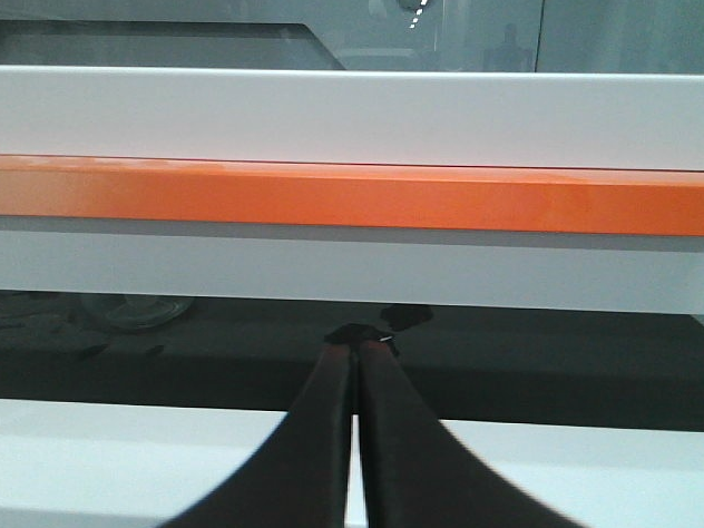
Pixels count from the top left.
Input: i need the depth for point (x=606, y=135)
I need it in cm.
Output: 22.0 cm
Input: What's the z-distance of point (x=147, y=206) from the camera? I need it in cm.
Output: 21.9 cm
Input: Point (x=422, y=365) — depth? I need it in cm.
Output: 36.3 cm
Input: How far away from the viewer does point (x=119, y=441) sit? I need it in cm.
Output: 25.4 cm
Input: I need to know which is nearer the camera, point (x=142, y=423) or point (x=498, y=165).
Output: point (x=498, y=165)
